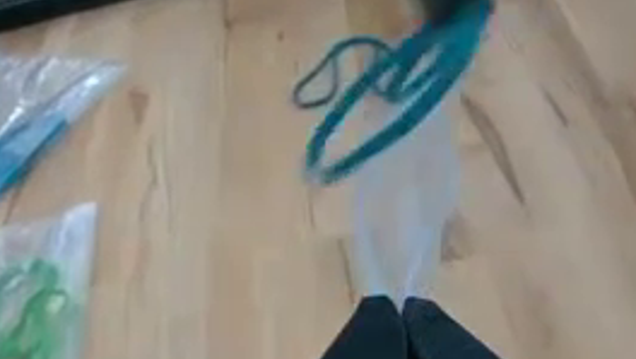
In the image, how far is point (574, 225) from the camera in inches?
14.11

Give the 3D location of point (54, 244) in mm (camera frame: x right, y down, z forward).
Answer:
(-146, 36, 433)

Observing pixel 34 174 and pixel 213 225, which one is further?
pixel 34 174

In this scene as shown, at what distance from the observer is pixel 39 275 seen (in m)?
0.416

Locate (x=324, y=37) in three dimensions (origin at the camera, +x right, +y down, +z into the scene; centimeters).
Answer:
(0.4, -9.6, 53.2)

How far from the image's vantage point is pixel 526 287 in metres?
0.339

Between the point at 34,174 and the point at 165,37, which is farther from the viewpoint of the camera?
the point at 165,37

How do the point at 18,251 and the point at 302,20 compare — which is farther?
the point at 302,20

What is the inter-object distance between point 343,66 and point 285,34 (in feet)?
0.216

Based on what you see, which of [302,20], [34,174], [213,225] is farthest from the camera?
[302,20]

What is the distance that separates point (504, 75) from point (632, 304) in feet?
0.584

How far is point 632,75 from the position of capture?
429 millimetres

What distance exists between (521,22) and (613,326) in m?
0.239

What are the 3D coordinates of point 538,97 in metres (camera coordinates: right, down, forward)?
(0.123, -0.045, 0.434)

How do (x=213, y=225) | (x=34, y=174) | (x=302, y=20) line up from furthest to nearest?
(x=302, y=20)
(x=34, y=174)
(x=213, y=225)

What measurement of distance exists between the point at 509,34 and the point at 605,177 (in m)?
0.140

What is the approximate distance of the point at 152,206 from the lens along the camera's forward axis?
0.440m

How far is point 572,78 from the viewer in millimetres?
440

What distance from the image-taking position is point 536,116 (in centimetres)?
42.2

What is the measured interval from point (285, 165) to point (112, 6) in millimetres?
289

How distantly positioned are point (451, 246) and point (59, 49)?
38.2cm

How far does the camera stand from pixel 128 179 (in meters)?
0.465

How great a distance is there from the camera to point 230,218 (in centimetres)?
41.8
